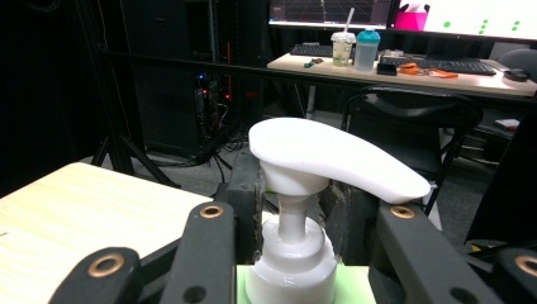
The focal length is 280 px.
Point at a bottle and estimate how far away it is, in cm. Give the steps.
Pixel: (367, 37)
Opposite edges: (363, 70), (370, 29)
Size in pixels = sqrt((370 - 363)**2 + (70 - 29)**2) = 42 px
Actual size ~ 15.5 cm
Distance from the camera = focal length * actual size / size in pixels = 280 * 15.5 / 42 = 103.3 cm
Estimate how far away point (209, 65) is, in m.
1.13
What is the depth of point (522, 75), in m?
1.01
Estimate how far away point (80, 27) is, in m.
1.25
